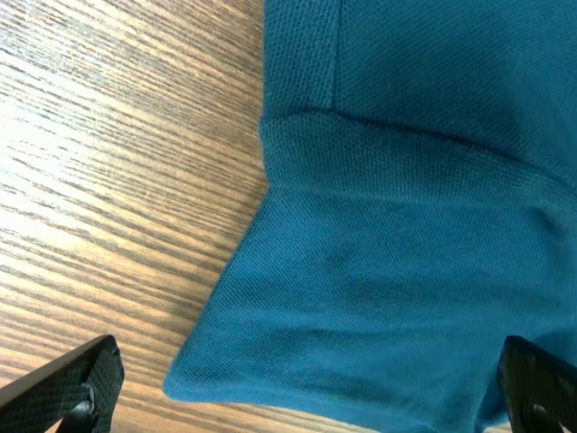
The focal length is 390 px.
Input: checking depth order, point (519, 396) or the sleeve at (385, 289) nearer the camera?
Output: Point (519, 396), it seems.
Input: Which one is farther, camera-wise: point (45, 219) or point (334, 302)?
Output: Point (334, 302) is deeper.
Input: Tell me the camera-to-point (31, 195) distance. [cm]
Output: Its depth is about 12.2cm.
